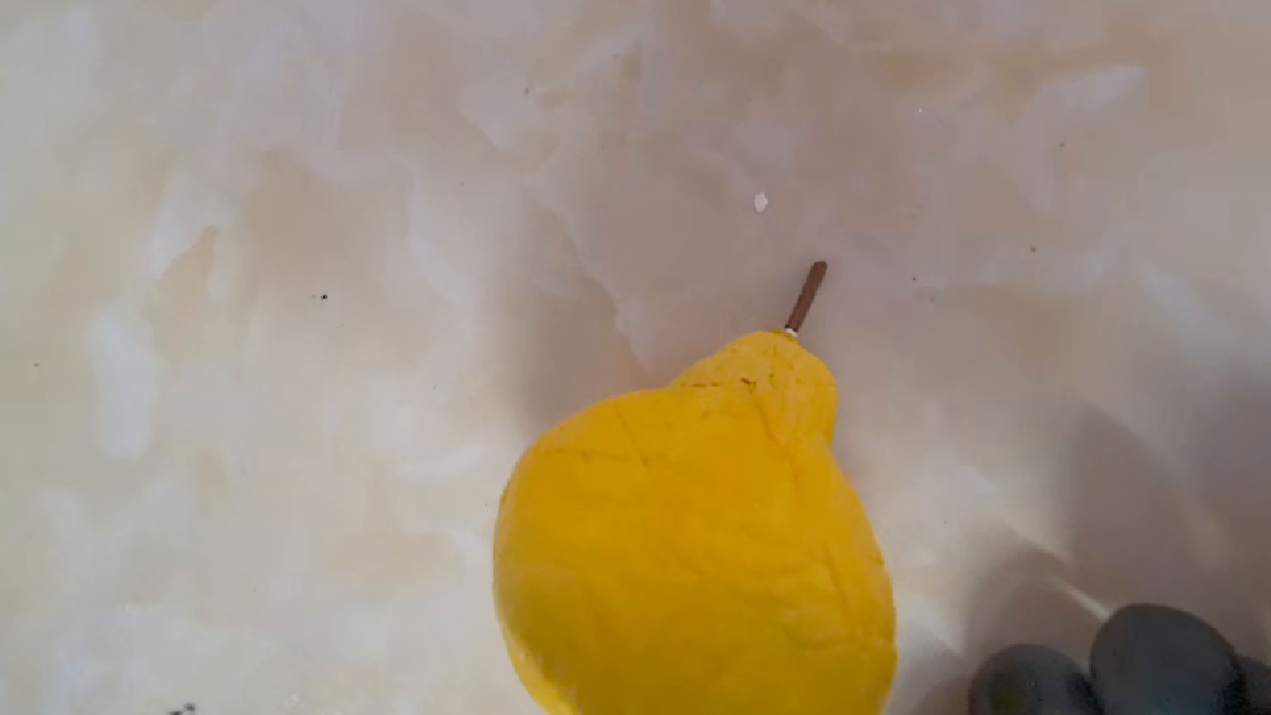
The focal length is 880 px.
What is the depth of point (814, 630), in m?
0.10
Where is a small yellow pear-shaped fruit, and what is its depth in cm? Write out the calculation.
Position in the image: (686, 585)
Edges: (509, 654), (880, 548)
Span in the image = √((880 − 509)² + (654 − 548)²) = 386 px
Real span ≈ 4.5 cm
Depth = focal length × real span ÷ span in the image = 880 × 4.5 ÷ 386 = 10.3 cm
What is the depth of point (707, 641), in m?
0.10
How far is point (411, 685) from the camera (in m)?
0.15
